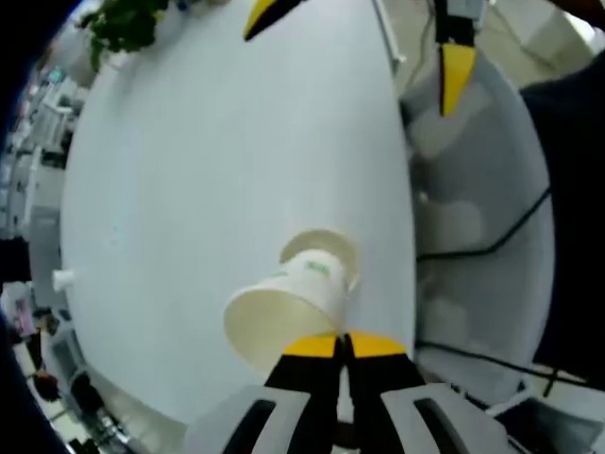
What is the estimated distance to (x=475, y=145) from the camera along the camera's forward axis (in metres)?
0.20

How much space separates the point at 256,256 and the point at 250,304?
226 millimetres

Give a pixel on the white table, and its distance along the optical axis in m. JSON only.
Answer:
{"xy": [208, 166], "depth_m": 0.350}

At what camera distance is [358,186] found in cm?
30.5

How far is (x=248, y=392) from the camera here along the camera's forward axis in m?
0.06

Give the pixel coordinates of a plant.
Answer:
(135,11)

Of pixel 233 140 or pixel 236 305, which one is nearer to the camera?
pixel 236 305

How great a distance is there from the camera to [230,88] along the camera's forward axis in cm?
35.2

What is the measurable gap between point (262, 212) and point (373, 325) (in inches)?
9.15

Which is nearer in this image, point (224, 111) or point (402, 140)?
point (402, 140)

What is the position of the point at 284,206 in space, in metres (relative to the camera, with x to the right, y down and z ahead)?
(-0.026, -0.029, 0.323)

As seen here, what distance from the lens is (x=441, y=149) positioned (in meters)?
0.26

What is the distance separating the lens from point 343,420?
0.971 feet

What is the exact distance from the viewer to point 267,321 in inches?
4.17

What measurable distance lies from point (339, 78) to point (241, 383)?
0.56 m

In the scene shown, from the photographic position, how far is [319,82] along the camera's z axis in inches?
12.64

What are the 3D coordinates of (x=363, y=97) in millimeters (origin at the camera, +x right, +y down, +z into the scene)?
(88, -206, 307)

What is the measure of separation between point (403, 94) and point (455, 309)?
1.122 feet

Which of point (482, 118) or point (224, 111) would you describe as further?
point (224, 111)
